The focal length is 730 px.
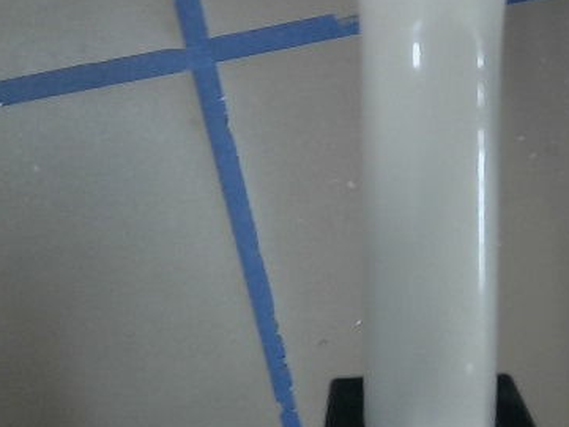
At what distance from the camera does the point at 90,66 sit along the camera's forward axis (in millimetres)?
289

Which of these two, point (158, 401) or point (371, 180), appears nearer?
point (371, 180)

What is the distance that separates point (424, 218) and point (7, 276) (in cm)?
25.2

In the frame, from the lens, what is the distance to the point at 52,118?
0.980 feet

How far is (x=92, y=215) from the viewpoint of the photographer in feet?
1.04

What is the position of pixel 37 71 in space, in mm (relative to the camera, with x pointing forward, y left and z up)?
(290, 95, 55)

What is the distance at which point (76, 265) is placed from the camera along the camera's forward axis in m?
0.33

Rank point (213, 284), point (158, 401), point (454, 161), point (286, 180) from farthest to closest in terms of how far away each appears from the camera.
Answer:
point (158, 401) > point (213, 284) > point (286, 180) > point (454, 161)

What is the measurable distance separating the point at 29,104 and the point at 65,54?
0.03 meters

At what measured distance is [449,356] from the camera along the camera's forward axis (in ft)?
0.41

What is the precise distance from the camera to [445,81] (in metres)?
0.12

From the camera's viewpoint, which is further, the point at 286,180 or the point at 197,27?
the point at 286,180

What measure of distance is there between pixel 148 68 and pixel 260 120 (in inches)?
1.90

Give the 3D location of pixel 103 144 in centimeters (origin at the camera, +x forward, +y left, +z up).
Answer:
(30.4, 7.3, 2.8)

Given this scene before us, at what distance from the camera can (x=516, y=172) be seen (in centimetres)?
31.2

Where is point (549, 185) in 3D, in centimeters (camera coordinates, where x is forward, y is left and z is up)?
(31.5, -11.7, 1.2)

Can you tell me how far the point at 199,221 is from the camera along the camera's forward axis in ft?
1.05

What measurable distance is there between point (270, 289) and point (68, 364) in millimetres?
98

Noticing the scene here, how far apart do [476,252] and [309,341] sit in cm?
23.1

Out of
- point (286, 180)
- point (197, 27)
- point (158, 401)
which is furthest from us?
point (158, 401)

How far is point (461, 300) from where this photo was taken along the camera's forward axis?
124 millimetres

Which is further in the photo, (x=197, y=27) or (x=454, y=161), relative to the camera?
(x=197, y=27)

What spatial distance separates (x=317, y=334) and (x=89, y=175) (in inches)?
4.91
